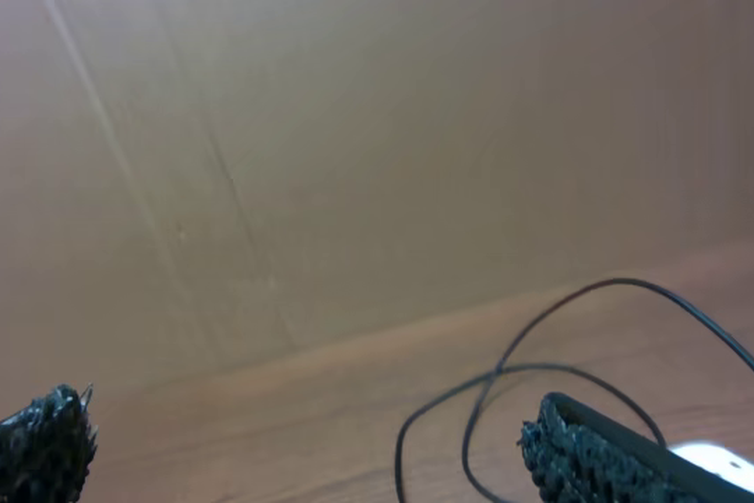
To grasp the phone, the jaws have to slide right.
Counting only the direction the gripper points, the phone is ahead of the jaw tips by 6 in.
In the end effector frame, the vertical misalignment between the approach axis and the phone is 7 in down.
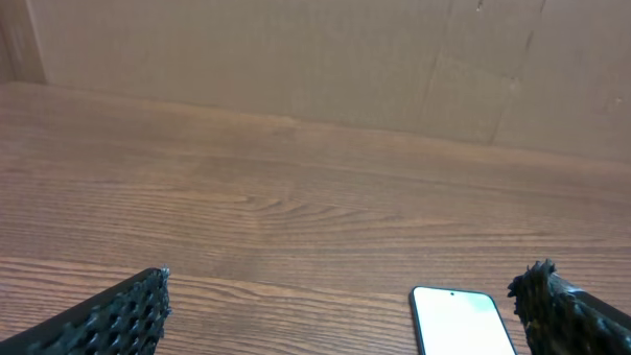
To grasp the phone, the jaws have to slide right.
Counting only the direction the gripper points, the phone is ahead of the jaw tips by 5 in.
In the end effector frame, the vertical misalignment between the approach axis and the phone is 7 in down.
